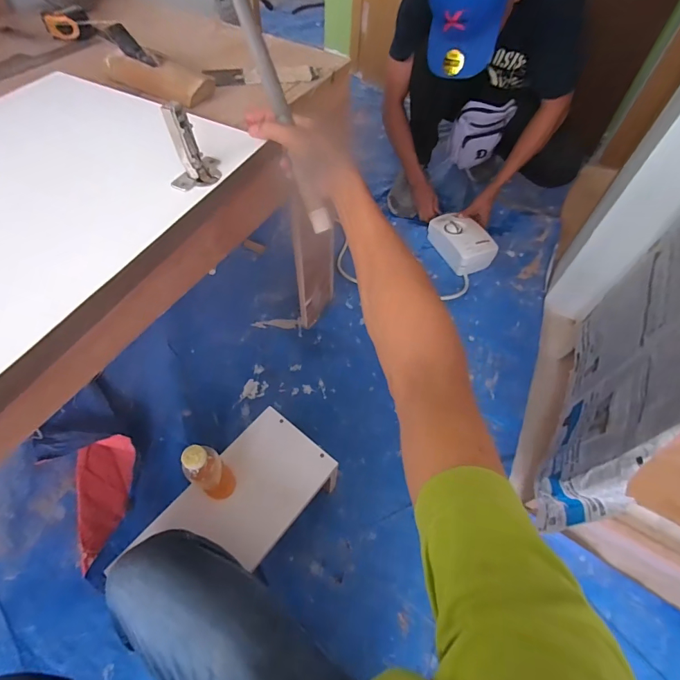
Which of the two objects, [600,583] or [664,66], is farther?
[664,66]

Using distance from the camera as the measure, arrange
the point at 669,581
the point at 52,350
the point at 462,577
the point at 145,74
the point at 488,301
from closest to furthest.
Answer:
the point at 462,577 < the point at 52,350 < the point at 145,74 < the point at 669,581 < the point at 488,301

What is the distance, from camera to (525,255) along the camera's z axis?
51.08 inches

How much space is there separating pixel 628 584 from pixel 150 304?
3.372 feet

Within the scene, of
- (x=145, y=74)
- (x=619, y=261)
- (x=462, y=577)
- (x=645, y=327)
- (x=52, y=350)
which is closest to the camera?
(x=462, y=577)

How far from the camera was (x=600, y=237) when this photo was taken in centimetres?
95.6

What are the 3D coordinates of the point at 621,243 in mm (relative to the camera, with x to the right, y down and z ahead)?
(676, -232, 928)

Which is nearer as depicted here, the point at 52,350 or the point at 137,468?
the point at 52,350

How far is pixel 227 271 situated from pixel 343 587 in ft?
2.926

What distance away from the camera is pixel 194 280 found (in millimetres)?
538

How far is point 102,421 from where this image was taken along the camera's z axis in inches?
33.93

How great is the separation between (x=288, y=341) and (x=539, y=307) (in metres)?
0.742

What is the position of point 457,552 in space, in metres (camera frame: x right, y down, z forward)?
(0.064, 0.116, 0.211)

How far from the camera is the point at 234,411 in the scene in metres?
0.942

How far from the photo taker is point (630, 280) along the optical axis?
87.0cm

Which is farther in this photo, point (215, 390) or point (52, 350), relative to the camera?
point (215, 390)

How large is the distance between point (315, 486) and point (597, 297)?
87.8cm

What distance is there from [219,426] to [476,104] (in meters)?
1.188

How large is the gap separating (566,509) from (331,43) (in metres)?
2.364

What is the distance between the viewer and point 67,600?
0.698 meters

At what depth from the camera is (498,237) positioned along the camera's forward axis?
141.1 centimetres

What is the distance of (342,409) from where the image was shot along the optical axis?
3.180 feet

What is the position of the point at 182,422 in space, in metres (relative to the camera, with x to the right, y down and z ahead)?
(-0.371, 0.193, 0.910)
